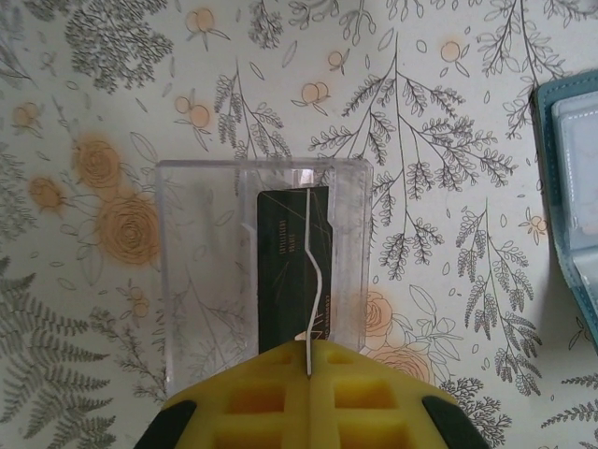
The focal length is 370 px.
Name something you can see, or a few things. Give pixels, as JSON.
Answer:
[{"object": "clear tray", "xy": [206, 282]}]

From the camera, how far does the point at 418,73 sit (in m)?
0.176

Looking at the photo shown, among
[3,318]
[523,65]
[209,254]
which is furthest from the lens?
[3,318]

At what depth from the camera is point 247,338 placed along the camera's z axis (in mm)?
212

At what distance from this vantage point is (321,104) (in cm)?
18.4

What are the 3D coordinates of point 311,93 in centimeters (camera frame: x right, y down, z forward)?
(0.5, -6.7, 18.4)

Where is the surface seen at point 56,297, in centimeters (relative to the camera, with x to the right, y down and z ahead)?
(-15.3, 4.5, 22.5)

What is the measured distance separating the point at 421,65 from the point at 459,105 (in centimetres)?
2.7

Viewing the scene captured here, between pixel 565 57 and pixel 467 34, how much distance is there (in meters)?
0.046

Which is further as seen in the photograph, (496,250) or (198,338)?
(198,338)

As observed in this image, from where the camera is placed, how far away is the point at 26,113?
0.206 metres

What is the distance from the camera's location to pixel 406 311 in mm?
197

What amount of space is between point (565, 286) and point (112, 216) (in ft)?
0.817

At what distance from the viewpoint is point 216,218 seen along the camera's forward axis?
202mm

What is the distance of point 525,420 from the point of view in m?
0.199

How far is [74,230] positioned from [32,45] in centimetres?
10.4

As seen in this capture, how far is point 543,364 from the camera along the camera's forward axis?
7.57 inches

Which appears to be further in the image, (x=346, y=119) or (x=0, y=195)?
(x=0, y=195)
